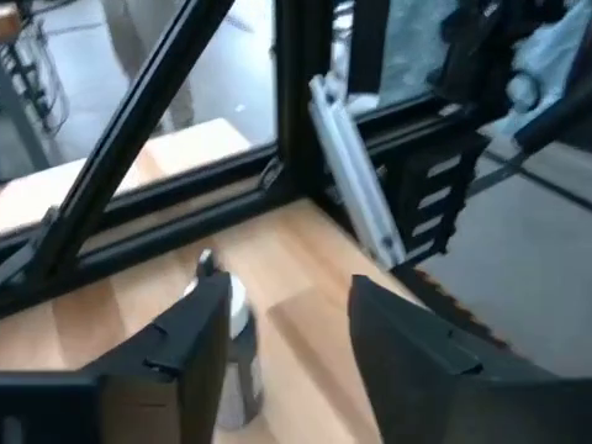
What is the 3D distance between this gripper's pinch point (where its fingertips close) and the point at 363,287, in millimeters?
20

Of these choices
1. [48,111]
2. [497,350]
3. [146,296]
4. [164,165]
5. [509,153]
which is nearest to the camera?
[497,350]

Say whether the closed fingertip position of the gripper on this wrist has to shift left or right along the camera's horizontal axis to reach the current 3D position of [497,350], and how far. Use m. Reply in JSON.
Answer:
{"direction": "right", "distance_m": 0.033}

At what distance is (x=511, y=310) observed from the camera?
126.6cm

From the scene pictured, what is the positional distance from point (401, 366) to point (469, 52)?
437 millimetres

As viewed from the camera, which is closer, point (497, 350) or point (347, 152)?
point (497, 350)

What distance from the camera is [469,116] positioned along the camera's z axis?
1.503 ft

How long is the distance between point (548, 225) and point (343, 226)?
1.509 meters

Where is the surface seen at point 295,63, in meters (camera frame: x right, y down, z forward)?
(-0.001, -0.117, 0.296)

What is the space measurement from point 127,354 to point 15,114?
141.1 centimetres

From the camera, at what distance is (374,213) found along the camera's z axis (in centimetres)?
31.4

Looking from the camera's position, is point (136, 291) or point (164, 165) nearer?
point (136, 291)

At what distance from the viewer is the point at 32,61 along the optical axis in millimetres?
2480

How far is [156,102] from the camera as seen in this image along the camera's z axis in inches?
9.85

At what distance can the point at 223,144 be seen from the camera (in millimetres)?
449

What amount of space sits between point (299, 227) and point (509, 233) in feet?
4.633

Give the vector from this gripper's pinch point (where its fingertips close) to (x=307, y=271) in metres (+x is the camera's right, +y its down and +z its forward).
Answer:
(0.008, 0.018, 0.199)

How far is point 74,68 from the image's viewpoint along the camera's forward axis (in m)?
2.735

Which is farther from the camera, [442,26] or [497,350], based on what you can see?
[442,26]

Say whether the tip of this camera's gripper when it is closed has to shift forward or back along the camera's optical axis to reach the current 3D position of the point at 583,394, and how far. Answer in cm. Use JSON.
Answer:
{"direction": "back", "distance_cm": 6.8}

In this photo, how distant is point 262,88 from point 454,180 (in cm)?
221.1

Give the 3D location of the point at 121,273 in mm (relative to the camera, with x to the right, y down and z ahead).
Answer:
(-138, 41, 304)

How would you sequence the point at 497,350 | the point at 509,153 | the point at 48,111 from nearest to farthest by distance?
1. the point at 497,350
2. the point at 509,153
3. the point at 48,111

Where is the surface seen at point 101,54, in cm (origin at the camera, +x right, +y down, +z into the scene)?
(-149.3, -128.5, 294.1)

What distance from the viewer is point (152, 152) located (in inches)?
17.26

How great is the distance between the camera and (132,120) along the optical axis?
24.8cm

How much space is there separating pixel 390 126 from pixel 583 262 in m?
1.316
